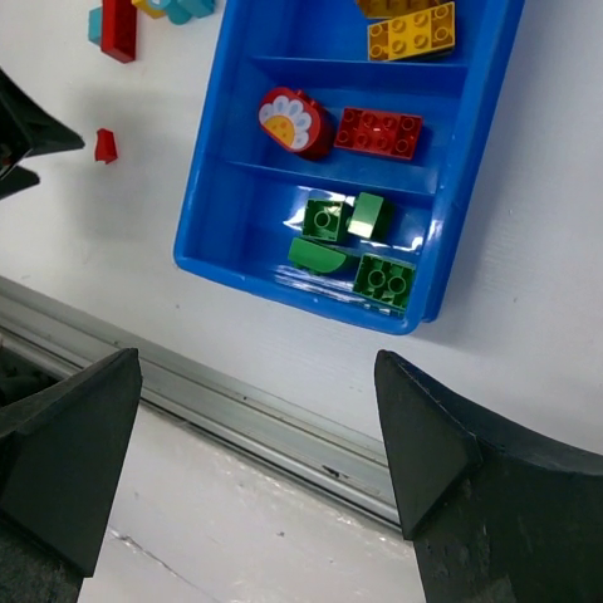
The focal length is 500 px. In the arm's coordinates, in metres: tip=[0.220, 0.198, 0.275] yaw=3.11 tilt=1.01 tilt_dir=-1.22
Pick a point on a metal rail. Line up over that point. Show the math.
Metal rail: pixel (240, 407)
Going straight down, the gripper lands at: (442, 334)
Gap right in the picture ≈ -0.186 m
Gap up in the picture ≈ -0.074 m
Picture right, in the arm's axes = (cos(yaw), sin(yaw)) = (cos(3.11), sin(3.11)) = (-1.000, 0.032)
Picture up, in the arm's axes = (-sin(yaw), cos(yaw)) = (-0.032, -1.000)
Move = gap right × picture right + gap up × picture up = -0.186 × (-1.000, 0.032) + (-0.074) × (-0.032, -1.000) = (0.188, 0.068) m
Target = tip + move = (0.220, 0.198) + (0.188, 0.068) = (0.408, 0.266) m
Length of the move = √(0.188² + 0.068²) = 0.200 m
Already lined up (within 0.02 m)? 0.200 ≥ 0.02, so no
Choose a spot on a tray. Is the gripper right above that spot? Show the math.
Tray: pixel (228, 151)
Going straight down, the gripper lands at: (442, 334)
Gap right in the picture ≈ -0.152 m
Gap up in the picture ≈ 0.145 m
Picture right, in the arm's axes = (cos(yaw), sin(yaw)) = (cos(3.11), sin(3.11)) = (-1.000, 0.032)
Picture up, in the arm's axes = (-sin(yaw), cos(yaw)) = (-0.032, -1.000)
Move = gap right × picture right + gap up × picture up = -0.152 × (-1.000, 0.032) + 0.145 × (-0.032, -1.000) = (0.147, -0.150) m
Target = tip + move = (0.220, 0.198) + (0.147, -0.150) = (0.367, 0.048) m
Length of the move = √(0.147² + (-0.150)²) = 0.210 m
Lined up (within 0.02 m)? 0.210 ≥ 0.02, so no
